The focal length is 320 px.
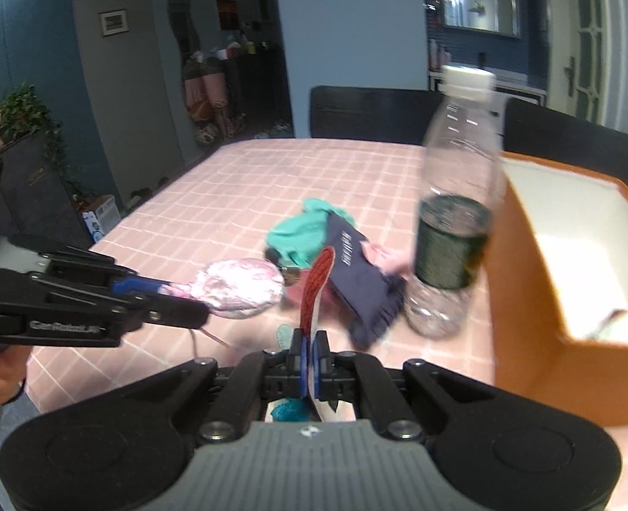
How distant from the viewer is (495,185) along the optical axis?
18.8cm

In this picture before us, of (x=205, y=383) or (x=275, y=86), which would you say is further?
(x=275, y=86)

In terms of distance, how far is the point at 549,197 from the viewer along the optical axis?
13.73 inches

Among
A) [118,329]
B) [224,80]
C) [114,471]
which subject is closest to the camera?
[114,471]

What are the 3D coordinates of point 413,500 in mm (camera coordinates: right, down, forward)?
(14, 35, 35)

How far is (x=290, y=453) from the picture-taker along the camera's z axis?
48 mm

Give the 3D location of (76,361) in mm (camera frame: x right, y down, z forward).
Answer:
(-277, 123, 284)

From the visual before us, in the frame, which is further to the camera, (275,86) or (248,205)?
(275,86)

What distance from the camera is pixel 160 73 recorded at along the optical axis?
220.9cm

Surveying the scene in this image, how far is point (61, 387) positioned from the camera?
25.3cm

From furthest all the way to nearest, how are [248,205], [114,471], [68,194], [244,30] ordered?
[244,30], [68,194], [248,205], [114,471]

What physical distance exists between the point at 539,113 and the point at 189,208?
863 millimetres

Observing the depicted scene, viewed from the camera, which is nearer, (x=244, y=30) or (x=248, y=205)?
(x=248, y=205)

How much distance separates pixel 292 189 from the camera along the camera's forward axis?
56.2 centimetres

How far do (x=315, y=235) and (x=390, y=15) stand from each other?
6.063 ft

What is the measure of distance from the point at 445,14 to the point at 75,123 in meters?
2.713

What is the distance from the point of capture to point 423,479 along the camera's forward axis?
39mm

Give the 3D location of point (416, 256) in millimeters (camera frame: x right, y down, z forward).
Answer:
(82, 1, 249)

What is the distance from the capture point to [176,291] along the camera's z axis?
0.192 metres

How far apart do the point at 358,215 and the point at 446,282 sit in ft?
0.812

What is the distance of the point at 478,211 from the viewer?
0.643ft

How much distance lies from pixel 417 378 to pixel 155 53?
9.794 ft

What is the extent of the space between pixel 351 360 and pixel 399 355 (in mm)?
191
